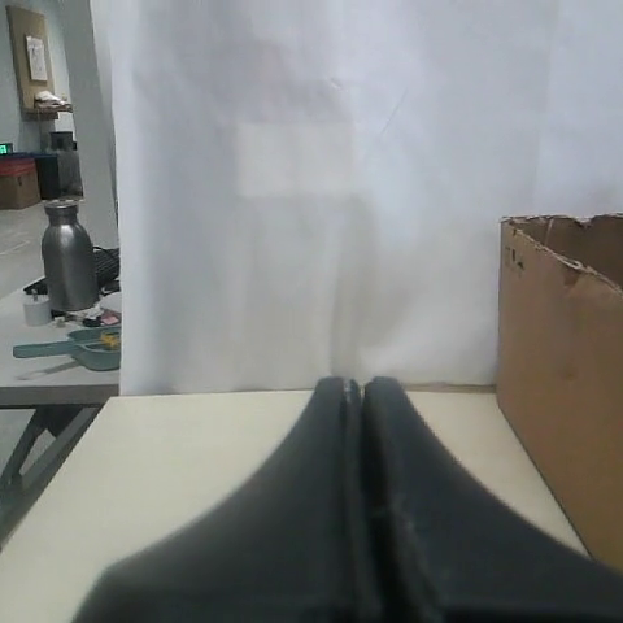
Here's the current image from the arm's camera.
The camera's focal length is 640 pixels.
In a left-to-right mirrored copy of this picture, which half holds the metal bottle at <66, 245>: right or left?
right
To tow the metal bottle at <66, 245> toward the nearer side edge of the picture, do you pull it right?
no
